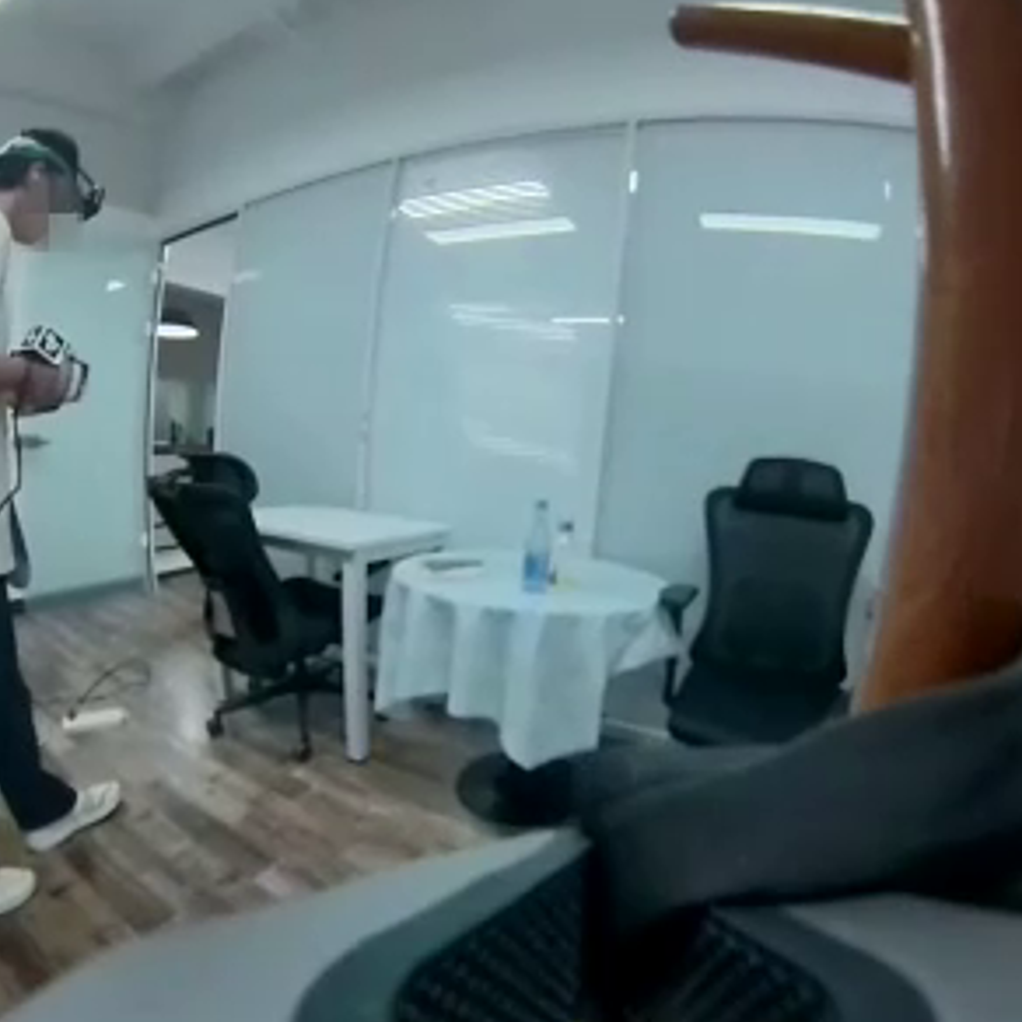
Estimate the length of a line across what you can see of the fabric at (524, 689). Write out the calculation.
Physical span ≈ 39.2 cm
Edges: (518, 764), (532, 597)
Apparent span = √((532 - 518)² + (764 - 597)²) = 168 px
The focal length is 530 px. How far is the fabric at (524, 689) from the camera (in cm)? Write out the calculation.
Depth = focal length · physical span / apparent span = 530 · 39.2 / 168 = 123.7 cm
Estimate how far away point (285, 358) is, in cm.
232.9
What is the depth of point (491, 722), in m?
2.087
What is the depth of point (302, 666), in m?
1.897
